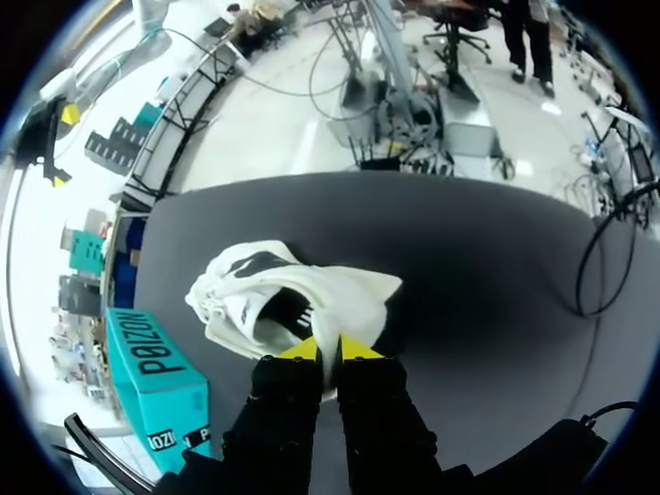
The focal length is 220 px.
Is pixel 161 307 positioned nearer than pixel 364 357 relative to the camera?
No

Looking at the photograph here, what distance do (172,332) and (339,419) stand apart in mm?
442

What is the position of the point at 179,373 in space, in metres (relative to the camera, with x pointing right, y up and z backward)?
(-0.293, -0.235, -0.299)

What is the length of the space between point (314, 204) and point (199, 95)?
372.5cm

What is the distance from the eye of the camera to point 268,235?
1.057 feet

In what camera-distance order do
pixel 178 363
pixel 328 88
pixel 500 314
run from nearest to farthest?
1. pixel 500 314
2. pixel 178 363
3. pixel 328 88

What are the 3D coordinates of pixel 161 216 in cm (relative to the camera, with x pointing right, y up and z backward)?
(-57.0, 12.4, -56.2)

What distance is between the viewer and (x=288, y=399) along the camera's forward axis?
64 mm

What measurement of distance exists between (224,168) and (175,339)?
1.824 meters

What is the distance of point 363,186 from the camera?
273 millimetres

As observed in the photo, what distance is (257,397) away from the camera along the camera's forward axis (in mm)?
64

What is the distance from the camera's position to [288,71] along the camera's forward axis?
182.8 centimetres

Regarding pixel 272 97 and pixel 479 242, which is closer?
pixel 479 242

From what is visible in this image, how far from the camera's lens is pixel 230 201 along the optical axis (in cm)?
38.5

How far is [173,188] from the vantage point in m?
2.248

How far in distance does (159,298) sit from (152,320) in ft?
0.260

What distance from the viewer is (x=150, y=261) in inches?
21.31

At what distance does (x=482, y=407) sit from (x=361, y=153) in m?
1.101

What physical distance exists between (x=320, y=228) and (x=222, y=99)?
350.9 cm

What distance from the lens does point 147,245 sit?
57.9cm

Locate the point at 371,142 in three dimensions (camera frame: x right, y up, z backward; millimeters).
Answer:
(201, 544, -967)

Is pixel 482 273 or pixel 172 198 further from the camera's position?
pixel 172 198

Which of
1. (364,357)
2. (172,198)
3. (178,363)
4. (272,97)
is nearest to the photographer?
(364,357)
